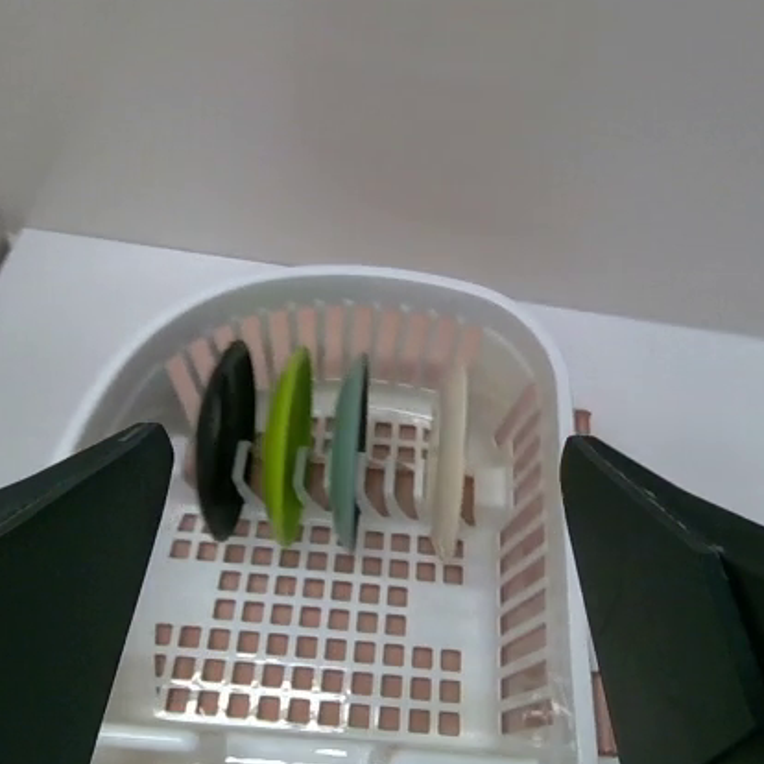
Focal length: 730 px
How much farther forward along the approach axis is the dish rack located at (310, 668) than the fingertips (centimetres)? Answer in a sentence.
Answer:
The remaining forward travel before the fingers are even with the dish rack is 8.2 cm.
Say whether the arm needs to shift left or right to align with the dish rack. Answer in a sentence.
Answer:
From the hand's current position, the dish rack is to the left.
